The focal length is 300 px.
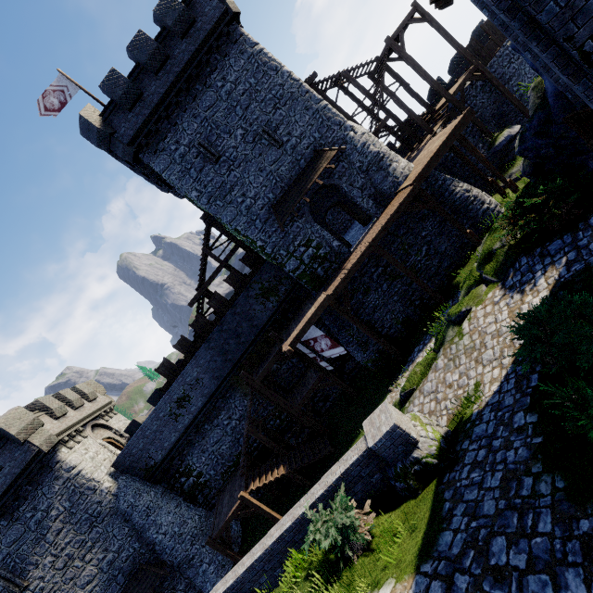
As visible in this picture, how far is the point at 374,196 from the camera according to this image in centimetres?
1911

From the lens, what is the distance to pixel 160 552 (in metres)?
18.6

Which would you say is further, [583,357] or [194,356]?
[194,356]

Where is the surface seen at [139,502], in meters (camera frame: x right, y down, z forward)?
(-9.94, 13.05, 18.77)

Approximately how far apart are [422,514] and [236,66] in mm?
22645

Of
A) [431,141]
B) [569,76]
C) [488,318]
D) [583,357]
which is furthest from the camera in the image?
[431,141]

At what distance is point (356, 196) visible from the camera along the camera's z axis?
18859 mm

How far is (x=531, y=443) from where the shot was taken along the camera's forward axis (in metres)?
5.71

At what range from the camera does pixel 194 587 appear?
1912cm

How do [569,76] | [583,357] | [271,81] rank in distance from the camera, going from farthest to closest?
[271,81], [583,357], [569,76]

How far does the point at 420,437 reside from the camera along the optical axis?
770cm

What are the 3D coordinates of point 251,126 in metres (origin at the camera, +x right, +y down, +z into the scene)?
(-2.75, -10.40, 18.14)

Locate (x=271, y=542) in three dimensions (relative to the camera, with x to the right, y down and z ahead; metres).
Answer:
(-0.73, 7.35, 8.86)

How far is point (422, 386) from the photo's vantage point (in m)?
11.7

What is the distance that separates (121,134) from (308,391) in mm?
18849

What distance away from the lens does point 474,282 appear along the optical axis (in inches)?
499

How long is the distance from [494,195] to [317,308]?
14.7 m

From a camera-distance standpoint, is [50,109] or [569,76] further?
[50,109]

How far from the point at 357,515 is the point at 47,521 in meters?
21.1

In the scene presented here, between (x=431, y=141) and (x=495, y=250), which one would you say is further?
(x=431, y=141)

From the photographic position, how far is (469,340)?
34.3 ft

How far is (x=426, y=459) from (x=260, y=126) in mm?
18863

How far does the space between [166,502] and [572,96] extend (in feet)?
88.8
